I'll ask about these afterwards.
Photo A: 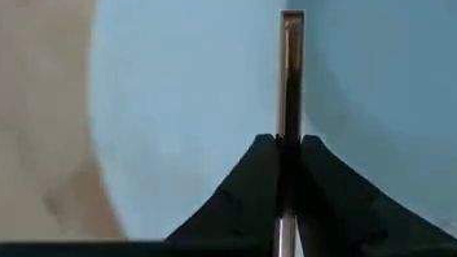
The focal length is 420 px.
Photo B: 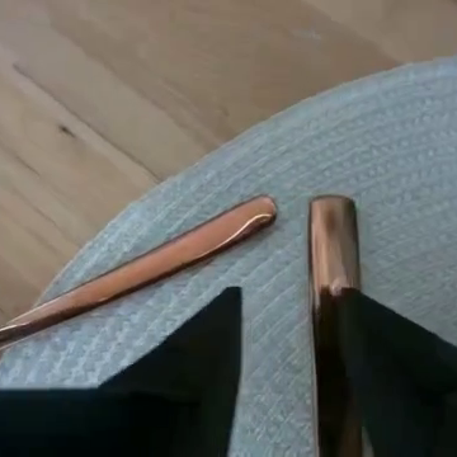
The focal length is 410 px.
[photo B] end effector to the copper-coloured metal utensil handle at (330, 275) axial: 12 millimetres.
